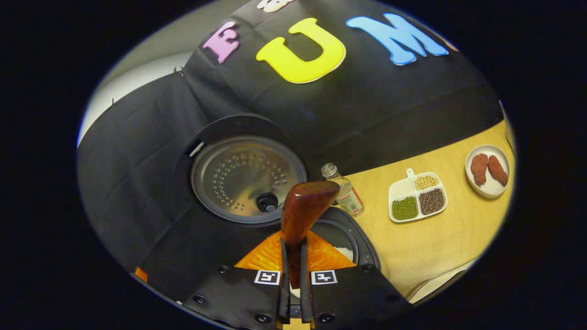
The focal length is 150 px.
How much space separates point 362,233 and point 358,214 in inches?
9.49

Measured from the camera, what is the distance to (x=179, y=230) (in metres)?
0.487

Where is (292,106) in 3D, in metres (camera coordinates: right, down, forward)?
(-0.009, -0.282, 0.545)

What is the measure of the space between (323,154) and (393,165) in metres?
0.297

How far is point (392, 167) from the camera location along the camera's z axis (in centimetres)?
46.8

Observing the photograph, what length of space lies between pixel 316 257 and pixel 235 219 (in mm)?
211

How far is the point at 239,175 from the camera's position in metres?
0.202

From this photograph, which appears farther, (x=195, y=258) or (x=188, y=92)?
(x=188, y=92)

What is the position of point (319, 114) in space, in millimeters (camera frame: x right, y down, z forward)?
(94, -232, 529)

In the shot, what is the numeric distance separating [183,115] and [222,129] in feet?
2.845

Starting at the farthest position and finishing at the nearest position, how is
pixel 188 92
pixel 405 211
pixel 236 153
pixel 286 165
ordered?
1. pixel 188 92
2. pixel 405 211
3. pixel 286 165
4. pixel 236 153

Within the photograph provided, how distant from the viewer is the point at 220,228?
626mm

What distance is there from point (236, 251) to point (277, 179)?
68.8 cm

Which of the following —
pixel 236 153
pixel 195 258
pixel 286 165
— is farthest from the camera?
pixel 195 258

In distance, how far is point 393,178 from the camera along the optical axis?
1.378ft

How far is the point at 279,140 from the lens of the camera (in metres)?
0.178

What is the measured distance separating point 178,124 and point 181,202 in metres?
0.518

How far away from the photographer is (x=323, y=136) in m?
0.575

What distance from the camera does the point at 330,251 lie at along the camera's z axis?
0.093 m

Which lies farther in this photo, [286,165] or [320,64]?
[320,64]

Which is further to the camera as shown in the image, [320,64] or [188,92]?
[188,92]

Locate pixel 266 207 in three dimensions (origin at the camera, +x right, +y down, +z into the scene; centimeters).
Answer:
(-4.7, 7.4, 23.6)

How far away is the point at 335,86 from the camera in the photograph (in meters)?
0.440
